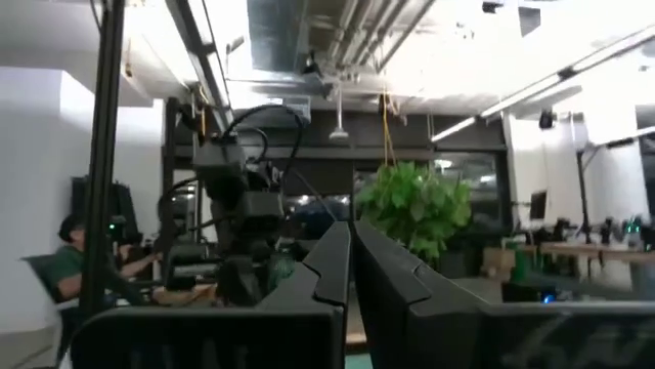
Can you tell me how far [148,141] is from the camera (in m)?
3.944

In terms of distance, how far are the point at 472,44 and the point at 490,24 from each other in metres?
0.296

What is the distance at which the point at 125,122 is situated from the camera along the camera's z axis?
3.929 m

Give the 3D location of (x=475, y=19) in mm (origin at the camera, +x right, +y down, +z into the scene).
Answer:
(1486, -1602, 3280)

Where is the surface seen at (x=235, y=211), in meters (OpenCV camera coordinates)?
(-0.104, 0.035, 0.390)

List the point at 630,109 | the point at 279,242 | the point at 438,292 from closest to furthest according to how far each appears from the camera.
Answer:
1. the point at 438,292
2. the point at 279,242
3. the point at 630,109

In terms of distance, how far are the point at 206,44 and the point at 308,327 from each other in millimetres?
3072

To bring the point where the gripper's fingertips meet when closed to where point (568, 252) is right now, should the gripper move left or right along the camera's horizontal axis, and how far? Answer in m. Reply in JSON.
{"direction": "right", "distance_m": 2.179}

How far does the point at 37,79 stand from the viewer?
3.476 metres

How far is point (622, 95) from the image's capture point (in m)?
4.021

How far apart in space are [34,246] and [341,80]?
3.857 metres

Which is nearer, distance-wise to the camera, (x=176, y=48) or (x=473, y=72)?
(x=176, y=48)

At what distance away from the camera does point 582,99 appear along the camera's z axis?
442.8 centimetres

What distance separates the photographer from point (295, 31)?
3215 mm

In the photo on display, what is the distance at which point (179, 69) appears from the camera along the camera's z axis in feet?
12.412

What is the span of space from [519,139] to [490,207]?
1.120 meters

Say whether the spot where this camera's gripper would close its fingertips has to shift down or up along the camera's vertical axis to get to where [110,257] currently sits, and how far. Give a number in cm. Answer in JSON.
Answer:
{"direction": "down", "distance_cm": 14.8}

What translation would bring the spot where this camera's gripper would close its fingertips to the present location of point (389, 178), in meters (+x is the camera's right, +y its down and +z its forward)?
(0.111, -0.025, 0.527)

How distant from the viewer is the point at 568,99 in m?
4.586

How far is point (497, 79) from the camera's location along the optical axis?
4341 mm

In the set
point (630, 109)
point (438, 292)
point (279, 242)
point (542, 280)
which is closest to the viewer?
point (438, 292)

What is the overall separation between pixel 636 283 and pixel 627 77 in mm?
2716

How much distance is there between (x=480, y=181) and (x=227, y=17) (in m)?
4.337

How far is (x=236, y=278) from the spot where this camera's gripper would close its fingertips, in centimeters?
26.7

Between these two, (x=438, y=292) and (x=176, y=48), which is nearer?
(x=438, y=292)

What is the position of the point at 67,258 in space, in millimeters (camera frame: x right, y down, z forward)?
(-1518, 451, 1940)

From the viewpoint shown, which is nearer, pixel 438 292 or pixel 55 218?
pixel 438 292
